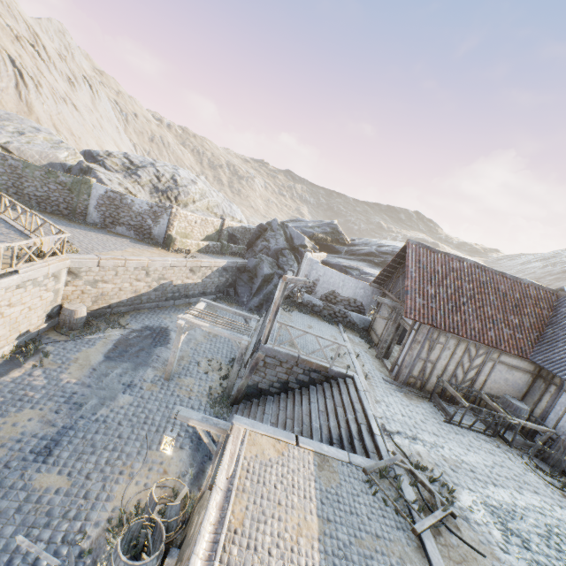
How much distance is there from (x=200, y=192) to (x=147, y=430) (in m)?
28.1

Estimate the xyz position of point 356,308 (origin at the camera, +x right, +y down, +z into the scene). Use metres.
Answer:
(4.71, 1.61, 18.05)

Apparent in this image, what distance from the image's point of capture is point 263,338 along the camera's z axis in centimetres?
1160

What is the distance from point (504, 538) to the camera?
6379 millimetres

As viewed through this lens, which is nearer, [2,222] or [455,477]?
[455,477]

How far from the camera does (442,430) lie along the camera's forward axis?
9.88m

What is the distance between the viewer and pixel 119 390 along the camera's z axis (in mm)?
11156

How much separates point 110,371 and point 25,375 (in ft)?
8.93

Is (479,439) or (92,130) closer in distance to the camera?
(479,439)

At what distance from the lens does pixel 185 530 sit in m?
7.27

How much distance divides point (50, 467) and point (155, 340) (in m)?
7.78

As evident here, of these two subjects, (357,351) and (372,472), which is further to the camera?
(357,351)

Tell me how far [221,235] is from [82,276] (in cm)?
1402

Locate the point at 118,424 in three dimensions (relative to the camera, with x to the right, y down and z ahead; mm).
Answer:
(-5638, 4848, 9727)

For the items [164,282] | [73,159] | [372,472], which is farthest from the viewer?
[73,159]

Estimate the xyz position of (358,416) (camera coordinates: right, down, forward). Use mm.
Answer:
(2476, 4387, 9266)

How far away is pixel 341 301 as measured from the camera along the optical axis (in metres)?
18.2

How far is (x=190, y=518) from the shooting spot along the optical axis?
7.40 metres

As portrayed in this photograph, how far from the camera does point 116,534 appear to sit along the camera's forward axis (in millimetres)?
6750

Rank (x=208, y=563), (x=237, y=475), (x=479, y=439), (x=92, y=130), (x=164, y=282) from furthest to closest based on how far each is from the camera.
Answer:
(x=92, y=130)
(x=164, y=282)
(x=479, y=439)
(x=237, y=475)
(x=208, y=563)

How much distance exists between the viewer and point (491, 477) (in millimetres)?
8305

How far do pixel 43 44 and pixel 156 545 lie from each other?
9091cm

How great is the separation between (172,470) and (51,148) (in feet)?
87.6
